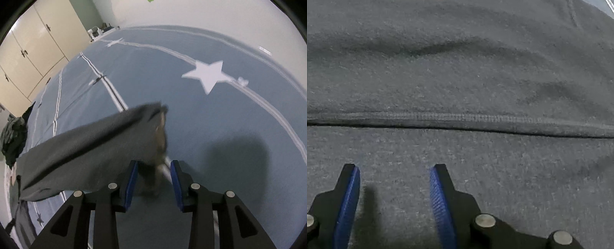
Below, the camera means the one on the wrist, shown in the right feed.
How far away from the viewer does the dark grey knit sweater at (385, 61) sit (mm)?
Roughly 182 millimetres.
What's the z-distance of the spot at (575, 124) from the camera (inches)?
Estimated at 7.5 inches.
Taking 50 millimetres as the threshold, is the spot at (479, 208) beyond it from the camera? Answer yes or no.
Yes
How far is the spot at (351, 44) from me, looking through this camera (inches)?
I'd estimate 7.1 inches.
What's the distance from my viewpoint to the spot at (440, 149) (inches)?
6.5 inches.
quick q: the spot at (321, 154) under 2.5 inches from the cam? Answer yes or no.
No
